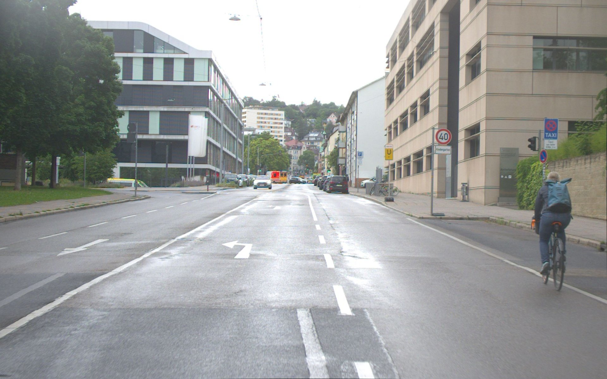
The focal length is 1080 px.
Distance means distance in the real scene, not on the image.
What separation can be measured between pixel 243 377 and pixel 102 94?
68.3 meters

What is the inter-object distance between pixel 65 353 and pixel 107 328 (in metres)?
1.31

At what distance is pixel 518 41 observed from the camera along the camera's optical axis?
5390 cm

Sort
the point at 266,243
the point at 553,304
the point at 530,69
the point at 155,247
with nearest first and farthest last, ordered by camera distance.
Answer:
the point at 553,304 → the point at 155,247 → the point at 266,243 → the point at 530,69

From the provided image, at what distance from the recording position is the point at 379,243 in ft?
76.9

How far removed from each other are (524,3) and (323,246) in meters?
35.2

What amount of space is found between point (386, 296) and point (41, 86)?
54.5 metres

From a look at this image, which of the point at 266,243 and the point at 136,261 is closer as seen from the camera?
the point at 136,261

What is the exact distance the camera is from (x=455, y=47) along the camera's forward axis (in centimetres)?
7311

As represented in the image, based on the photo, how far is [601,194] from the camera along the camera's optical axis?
120 feet

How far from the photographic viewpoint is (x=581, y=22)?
53911mm

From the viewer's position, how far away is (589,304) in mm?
13055

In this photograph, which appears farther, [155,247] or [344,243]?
[344,243]

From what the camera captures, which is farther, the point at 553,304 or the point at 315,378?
the point at 553,304

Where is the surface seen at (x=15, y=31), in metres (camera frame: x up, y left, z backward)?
(7.66, 14.28, -53.98)

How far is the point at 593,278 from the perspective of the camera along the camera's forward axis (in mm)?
17050

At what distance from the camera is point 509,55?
53.9 meters

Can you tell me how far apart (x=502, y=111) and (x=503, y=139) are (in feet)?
4.53

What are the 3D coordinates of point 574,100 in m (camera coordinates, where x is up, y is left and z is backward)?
(4.23, -13.58, -53.84)

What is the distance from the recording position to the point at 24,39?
188 feet

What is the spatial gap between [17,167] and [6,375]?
73742mm

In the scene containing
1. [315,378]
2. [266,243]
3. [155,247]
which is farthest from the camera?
[266,243]

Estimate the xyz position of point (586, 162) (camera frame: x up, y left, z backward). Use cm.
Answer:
(84, -1022, -3879)
